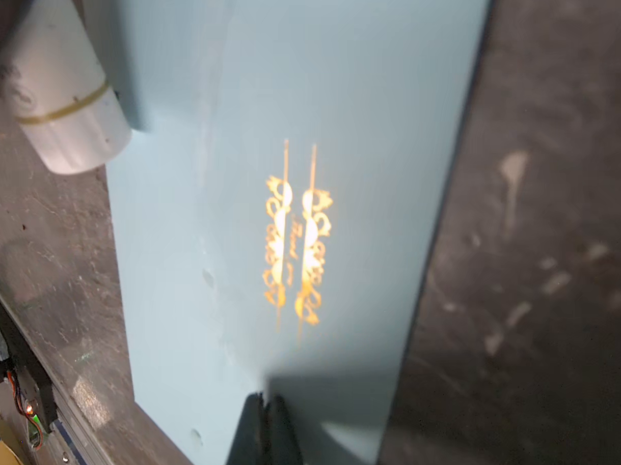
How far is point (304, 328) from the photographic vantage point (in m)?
0.082

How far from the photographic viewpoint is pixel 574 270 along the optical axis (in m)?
0.052

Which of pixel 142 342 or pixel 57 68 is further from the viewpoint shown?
pixel 142 342

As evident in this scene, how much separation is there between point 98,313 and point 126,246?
63 mm

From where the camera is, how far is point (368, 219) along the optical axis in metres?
0.064

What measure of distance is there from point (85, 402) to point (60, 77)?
0.232 m

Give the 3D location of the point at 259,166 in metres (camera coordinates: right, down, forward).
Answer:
(-0.012, -0.014, 0.074)

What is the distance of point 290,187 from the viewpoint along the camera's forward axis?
0.071 m

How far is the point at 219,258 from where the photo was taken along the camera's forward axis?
0.302 ft

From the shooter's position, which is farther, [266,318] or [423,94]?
[266,318]

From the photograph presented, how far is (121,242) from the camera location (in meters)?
0.123

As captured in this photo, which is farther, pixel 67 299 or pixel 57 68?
pixel 67 299

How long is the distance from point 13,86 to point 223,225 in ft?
0.179

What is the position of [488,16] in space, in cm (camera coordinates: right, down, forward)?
(2.3, -2.7, 4.7)

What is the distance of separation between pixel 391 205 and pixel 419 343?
2.5cm

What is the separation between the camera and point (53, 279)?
19.0cm

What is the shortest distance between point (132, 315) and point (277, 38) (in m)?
0.121

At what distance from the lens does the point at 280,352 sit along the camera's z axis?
0.294 feet

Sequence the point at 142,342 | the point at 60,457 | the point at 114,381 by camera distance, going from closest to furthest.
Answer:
the point at 142,342 → the point at 114,381 → the point at 60,457

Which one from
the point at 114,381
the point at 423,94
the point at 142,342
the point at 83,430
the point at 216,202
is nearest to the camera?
the point at 423,94

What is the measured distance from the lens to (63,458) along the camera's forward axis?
0.321m

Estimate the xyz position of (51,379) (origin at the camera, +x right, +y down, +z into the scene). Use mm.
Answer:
(-218, 116, 269)

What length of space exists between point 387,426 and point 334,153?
56 mm
